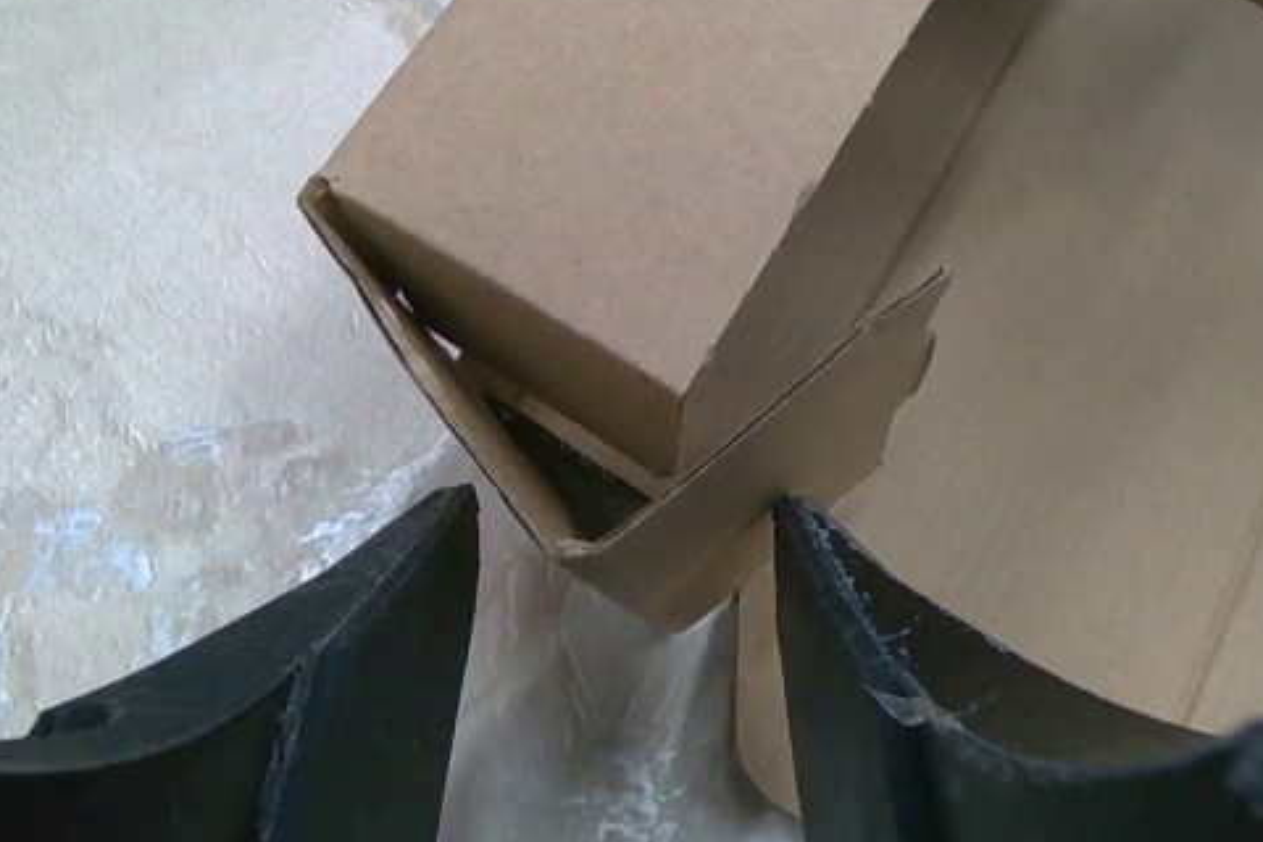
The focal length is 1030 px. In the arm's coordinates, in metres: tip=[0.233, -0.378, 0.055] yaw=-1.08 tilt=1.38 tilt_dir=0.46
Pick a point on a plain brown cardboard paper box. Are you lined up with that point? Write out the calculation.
Plain brown cardboard paper box: at (1195, 464)
Spot straight below the gripper: (626, 517)
Offset right in the image ≈ 0.126 m
Offset up in the image ≈ 0.034 m
Image right, in the arm's axes = (cos(yaw), sin(yaw)) = (cos(-1.08), sin(-1.08)) = (0.471, -0.882)
Image up, in the arm's axes = (-sin(yaw), cos(yaw)) = (0.882, 0.471)
Move = offset right × image right + offset up × image up = 0.126 × (0.471, -0.882) + 0.034 × (0.882, 0.471) = (0.089, -0.095) m
New position = tip + move = (0.233, -0.378) + (0.089, -0.095) = (0.322, -0.473) m
Distance to move = √(0.089² + (-0.095)²) = 0.130 m
Lined up (within 0.02 m)? 0.130 ≥ 0.02, so no
